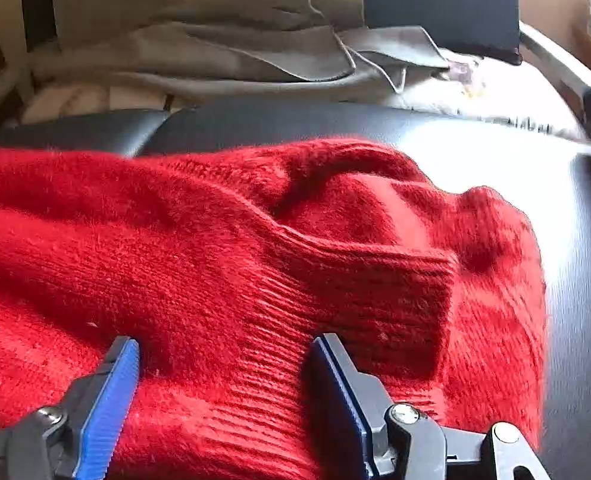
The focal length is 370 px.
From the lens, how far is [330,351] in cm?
10.2

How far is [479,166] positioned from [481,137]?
4.2 cm

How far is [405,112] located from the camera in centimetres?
27.6

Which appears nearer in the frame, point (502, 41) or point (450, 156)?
point (450, 156)

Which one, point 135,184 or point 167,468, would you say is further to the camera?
point 135,184

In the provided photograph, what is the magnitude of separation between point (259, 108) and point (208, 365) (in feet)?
0.751

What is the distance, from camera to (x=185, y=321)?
0.359 ft

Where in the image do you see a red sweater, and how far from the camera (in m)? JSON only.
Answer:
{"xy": [201, 292], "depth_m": 0.115}

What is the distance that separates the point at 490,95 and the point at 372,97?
0.209 m

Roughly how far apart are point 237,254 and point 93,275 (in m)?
0.052

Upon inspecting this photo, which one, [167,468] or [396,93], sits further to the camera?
[396,93]

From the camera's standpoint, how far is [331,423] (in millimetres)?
91

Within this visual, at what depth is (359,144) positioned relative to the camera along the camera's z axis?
6.79 inches

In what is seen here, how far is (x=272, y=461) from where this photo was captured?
83mm

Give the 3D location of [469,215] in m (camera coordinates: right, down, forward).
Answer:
(0.082, -0.011, 0.157)

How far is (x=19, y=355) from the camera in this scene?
9.4cm

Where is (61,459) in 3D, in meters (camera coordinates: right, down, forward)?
(-0.045, 0.046, 0.053)

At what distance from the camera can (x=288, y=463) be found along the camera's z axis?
8.3 cm
